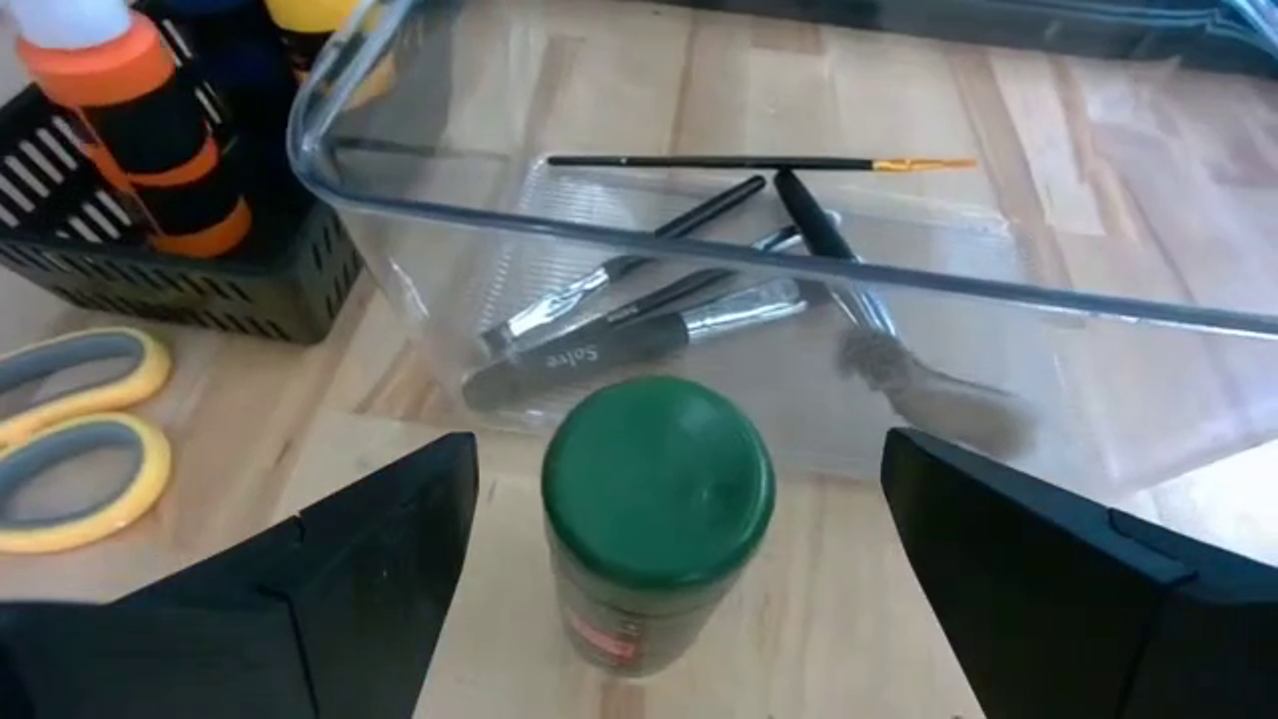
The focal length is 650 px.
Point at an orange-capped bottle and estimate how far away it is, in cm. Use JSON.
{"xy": [94, 52], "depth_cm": 17.3}
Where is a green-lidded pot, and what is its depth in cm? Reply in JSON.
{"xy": [659, 482], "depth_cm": 8.9}
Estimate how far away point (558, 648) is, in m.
0.167
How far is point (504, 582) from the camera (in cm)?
17.5
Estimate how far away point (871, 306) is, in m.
0.124
